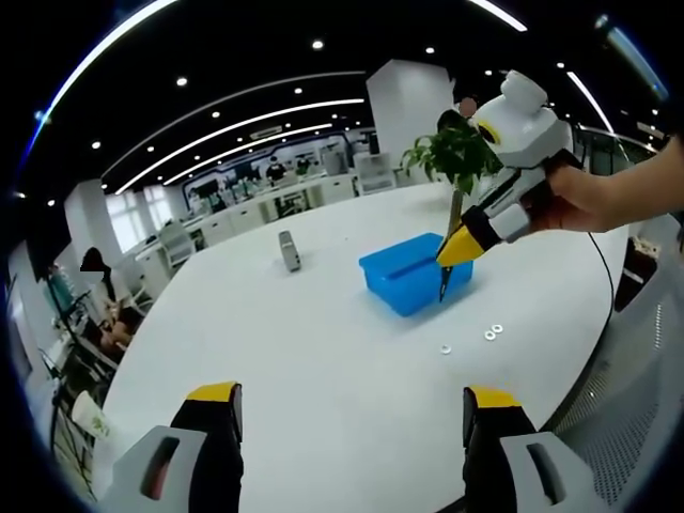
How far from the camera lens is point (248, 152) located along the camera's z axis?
410.7cm

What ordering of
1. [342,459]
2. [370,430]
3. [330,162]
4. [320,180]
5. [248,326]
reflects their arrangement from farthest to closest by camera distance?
[330,162] → [320,180] → [248,326] → [370,430] → [342,459]

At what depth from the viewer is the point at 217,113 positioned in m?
2.455

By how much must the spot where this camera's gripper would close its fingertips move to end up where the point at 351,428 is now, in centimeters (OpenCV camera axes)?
(-0.6, 8.7, 6.8)

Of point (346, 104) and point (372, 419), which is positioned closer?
point (372, 419)

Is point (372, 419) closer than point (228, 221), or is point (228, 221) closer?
point (372, 419)

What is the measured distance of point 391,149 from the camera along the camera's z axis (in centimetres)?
317.0

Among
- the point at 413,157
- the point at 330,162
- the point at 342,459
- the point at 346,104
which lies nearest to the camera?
the point at 342,459

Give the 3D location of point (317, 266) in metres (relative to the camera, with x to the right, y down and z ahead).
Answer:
(-0.081, -0.024, 0.503)

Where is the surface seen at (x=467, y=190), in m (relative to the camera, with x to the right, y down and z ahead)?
(0.361, -0.276, 0.618)

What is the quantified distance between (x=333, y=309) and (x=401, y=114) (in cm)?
341.5

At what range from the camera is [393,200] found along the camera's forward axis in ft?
3.089

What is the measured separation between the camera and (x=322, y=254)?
0.555m

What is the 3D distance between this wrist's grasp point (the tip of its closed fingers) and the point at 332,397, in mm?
129

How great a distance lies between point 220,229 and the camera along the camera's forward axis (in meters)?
2.248

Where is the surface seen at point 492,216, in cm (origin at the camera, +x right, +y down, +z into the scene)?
(11.2, -4.9, 15.4)

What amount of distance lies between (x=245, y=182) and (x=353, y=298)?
5.133m

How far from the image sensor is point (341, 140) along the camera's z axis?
440.9cm

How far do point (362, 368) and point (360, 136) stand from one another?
526.9cm

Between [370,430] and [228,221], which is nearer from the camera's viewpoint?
[370,430]

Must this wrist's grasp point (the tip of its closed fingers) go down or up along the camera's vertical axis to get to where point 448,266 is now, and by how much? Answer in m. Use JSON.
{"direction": "up", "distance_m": 0.069}

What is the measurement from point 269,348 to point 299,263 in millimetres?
251

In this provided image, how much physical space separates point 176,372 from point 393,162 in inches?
144.89

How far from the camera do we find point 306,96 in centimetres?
331.4

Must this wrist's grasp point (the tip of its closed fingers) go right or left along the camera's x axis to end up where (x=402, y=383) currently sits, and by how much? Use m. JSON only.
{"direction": "right", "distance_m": 0.048}

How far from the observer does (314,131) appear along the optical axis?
4.231 m

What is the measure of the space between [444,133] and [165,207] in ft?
21.001
